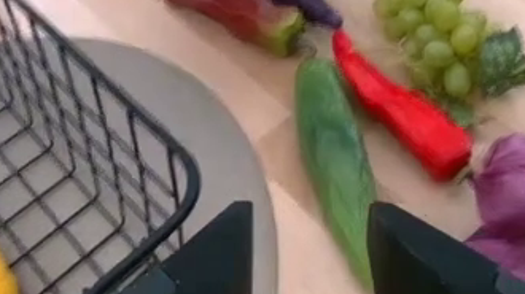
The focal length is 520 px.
- What distance lies between the red pepper seen at 436,140 and the tips of the gripper, in cm? A rough figure will do.
- 22 cm.
- How far apart are the jaw tips and the cucumber, in cm? A rough figure will do.
- 20 cm.
